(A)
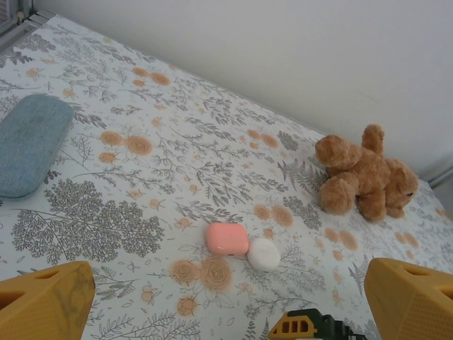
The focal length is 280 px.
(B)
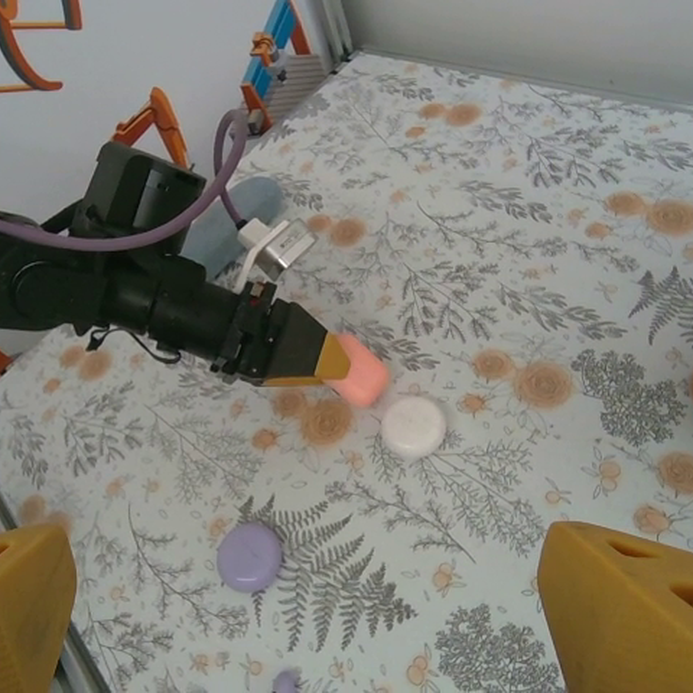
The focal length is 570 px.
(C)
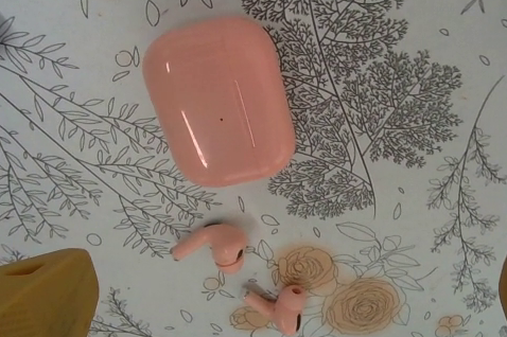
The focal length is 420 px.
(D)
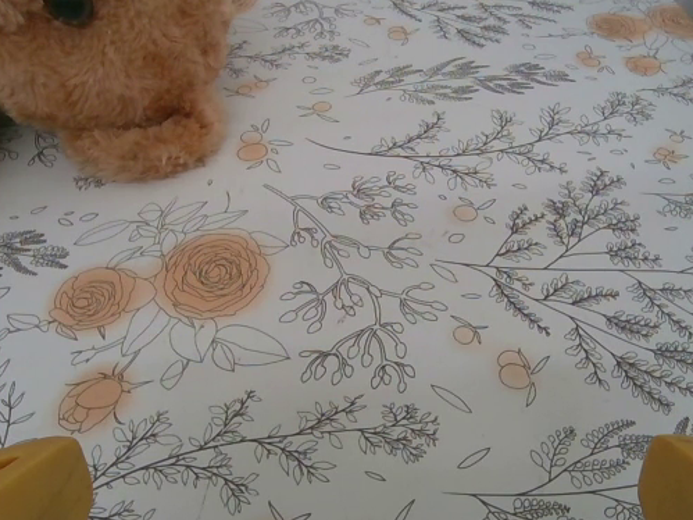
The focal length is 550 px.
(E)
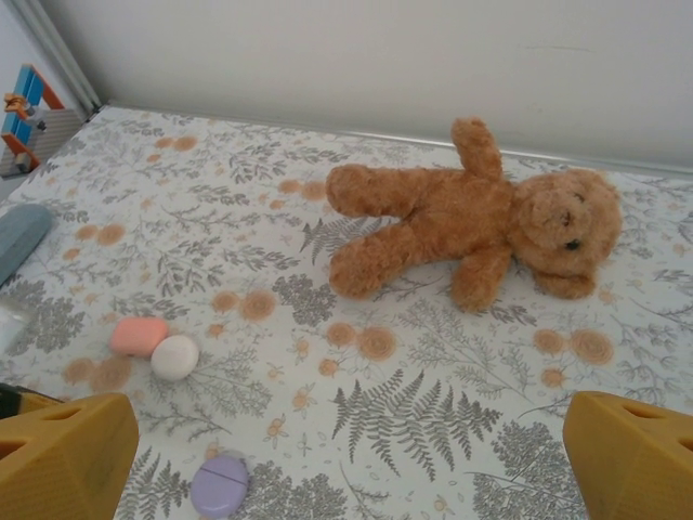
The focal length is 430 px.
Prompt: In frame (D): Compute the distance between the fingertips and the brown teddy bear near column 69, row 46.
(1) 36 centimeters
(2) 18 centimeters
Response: (2)

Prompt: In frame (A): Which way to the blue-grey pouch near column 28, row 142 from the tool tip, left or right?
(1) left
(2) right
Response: (1)

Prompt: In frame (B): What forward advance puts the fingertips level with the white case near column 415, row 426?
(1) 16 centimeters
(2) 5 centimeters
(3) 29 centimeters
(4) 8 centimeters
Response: (3)

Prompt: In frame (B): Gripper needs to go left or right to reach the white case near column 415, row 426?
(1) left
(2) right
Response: (2)

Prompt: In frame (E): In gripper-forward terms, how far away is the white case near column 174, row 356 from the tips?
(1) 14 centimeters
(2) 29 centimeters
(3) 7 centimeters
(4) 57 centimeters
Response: (2)

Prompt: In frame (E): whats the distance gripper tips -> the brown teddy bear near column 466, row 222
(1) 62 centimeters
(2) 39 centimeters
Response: (2)

